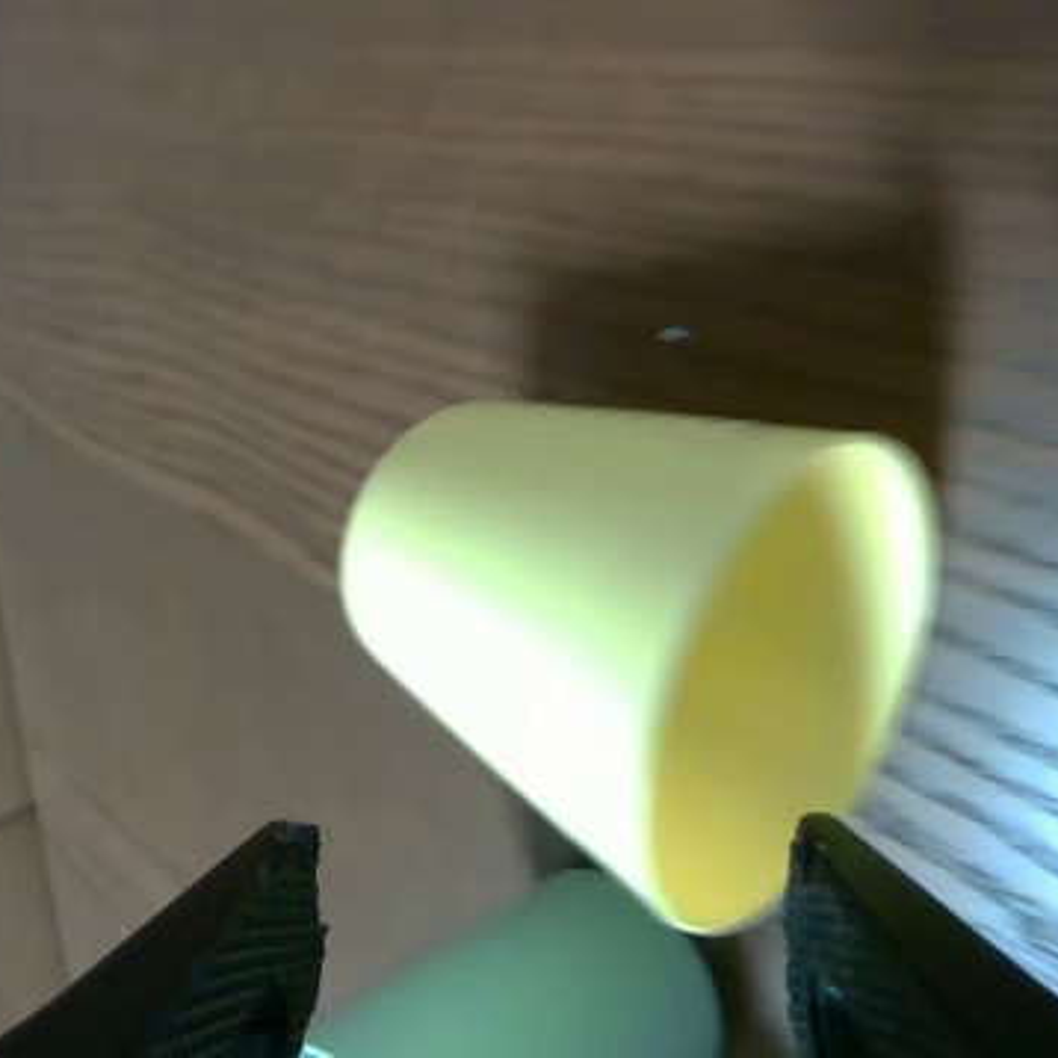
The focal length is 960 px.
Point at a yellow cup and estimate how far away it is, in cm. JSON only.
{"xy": [636, 583], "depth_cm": 12.4}
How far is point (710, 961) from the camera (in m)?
0.221
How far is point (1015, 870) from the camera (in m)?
0.170
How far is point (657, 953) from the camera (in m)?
0.215
